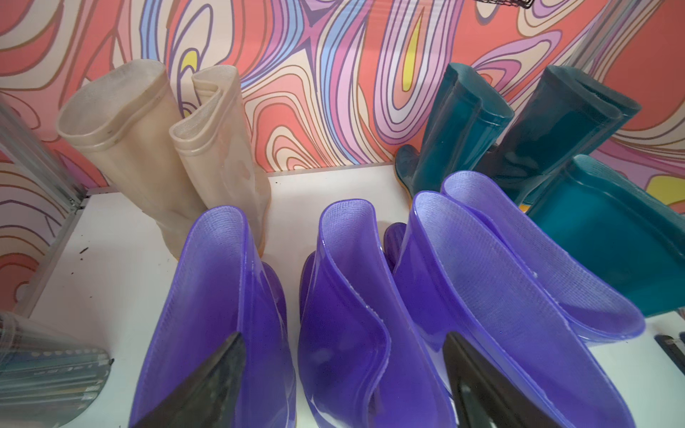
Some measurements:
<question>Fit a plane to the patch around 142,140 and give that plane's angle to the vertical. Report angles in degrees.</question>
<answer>around 8°</answer>
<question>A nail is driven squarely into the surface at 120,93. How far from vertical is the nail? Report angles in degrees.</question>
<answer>around 3°</answer>
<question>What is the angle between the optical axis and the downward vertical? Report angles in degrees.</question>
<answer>around 41°</answer>
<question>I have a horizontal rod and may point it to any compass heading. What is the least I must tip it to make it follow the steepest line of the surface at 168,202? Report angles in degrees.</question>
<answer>around 84°</answer>
